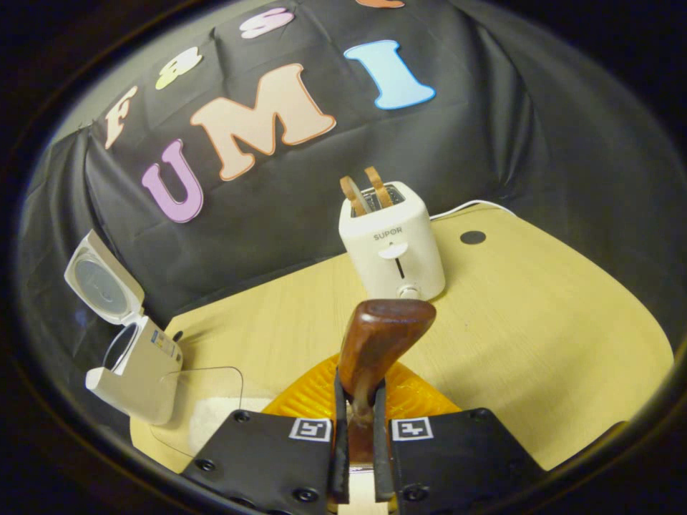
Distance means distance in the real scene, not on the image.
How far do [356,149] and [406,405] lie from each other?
0.65 metres

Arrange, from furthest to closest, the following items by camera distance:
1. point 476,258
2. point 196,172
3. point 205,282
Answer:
1. point 205,282
2. point 196,172
3. point 476,258

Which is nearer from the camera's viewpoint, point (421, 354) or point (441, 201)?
point (421, 354)

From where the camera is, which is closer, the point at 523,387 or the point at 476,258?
the point at 523,387

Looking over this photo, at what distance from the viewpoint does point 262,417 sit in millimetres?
66

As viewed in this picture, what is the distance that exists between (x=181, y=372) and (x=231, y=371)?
21.4cm

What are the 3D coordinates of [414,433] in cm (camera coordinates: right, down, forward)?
(2.3, 7.0, 5.6)

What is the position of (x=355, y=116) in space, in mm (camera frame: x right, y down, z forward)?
(23, -442, 527)

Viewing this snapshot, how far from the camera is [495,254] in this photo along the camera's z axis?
38.3 cm

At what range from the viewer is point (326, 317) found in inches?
17.09

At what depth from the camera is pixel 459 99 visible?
440 millimetres

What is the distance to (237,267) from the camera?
0.80 metres

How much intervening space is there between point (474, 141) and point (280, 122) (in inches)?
21.94

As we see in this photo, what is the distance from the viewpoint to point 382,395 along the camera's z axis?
88 mm

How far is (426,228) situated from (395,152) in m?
0.39

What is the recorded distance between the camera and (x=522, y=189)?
55.0 centimetres

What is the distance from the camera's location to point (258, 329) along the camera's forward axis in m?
0.48

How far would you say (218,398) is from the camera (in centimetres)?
31.1

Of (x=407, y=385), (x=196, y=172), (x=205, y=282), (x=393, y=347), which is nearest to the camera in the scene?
(x=393, y=347)

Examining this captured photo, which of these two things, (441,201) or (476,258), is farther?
(441,201)

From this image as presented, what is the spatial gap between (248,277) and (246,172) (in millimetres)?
427

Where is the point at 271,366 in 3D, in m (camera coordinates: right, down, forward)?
(-0.133, 0.220, 0.360)

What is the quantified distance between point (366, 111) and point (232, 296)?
75.9 centimetres
